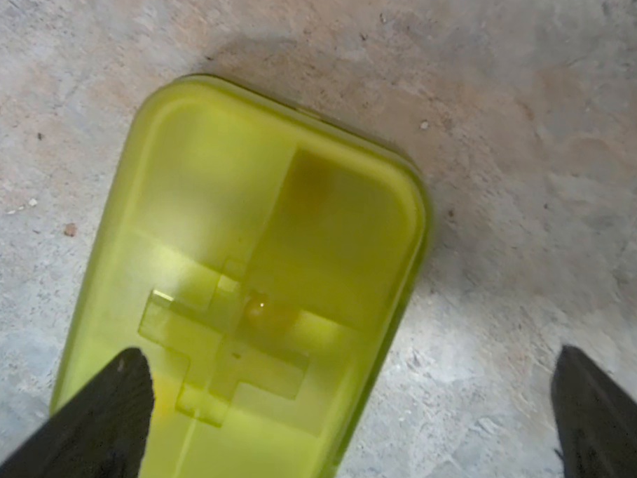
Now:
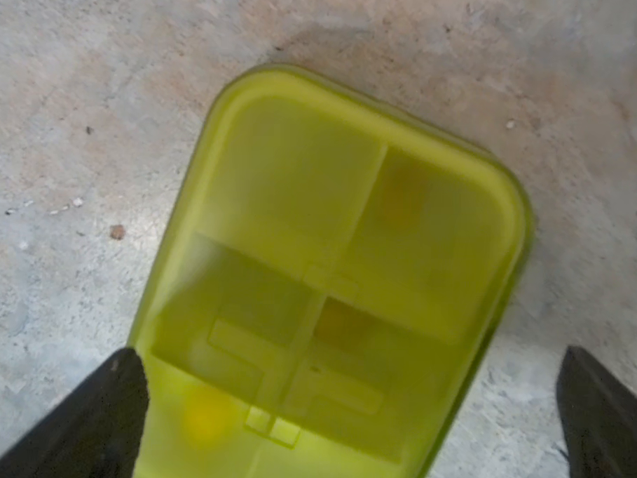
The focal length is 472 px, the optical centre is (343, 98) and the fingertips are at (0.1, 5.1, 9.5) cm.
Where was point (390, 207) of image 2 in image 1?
[300, 204]
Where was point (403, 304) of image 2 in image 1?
[320, 293]
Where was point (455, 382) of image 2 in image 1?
[367, 362]
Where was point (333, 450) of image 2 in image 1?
[259, 426]
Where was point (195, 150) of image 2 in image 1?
[123, 156]
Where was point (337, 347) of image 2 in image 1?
[258, 333]
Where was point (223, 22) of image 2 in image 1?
[158, 34]
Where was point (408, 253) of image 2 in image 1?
[323, 245]
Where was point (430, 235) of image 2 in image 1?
[342, 229]
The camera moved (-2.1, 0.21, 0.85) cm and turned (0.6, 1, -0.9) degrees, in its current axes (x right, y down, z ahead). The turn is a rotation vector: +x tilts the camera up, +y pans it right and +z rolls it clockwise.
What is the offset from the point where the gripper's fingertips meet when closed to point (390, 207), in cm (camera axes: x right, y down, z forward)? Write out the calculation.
Match in image 1: (300, 204)
Lens distortion: small
Without the rotation = (300, 204) rotated by (-0.6, -1, 0.9) degrees = (290, 209)
Disparity in x = 290 - 390 = -100 px
Pixels from centre = 290 - 343 = -53 px
Depth = (focal length · move right - pixels from centre · move ahead) / disparity = (472 · (-2.1) - (-53) · 0.85) / (-100) = (-991.2 - (-45.05)) / (-100) = -946.15 / (-100) = 9.5 cm
Right of the camera ≈ 1.0 cm
Down from the camera ≈ 2.0 cm
Offset = (right, down, depth) - fingertips = (1.0, 2.0, 9.5) - (0.1, 5.1, 9.5) = (0.9, -3.1, 0.0) cm
Between the fingers? no
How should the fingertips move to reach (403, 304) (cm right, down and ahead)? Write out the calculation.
Match in image 1: (320, 293)
Lens distortion: small
Without the rotation = (320, 293) rotated by (-0.6, -1, 0.9) degrees = (308, 299)
Disparity in x = 308 - 403 = -95 px
Pixels from centre = 308 - 343 = -35 px
Depth = (focal length · move right - pixels from centre · move ahead) / disparity = (472 · (-2.1) - (-35) · 0.85) / (-95) = (-991.2 - (-29.75)) / (-95) = -961.45 / (-95) = 10.1 cm
Right of the camera ≈ 1.3 cm
Down from the camera ≈ 4.1 cm
Offset = (right, down, depth) - fingertips = (1.3, 4.1, 10.1) - (0.1, 5.1, 9.5) = (1.2, -1.0, 0.6) cm
Between the fingers? maybe
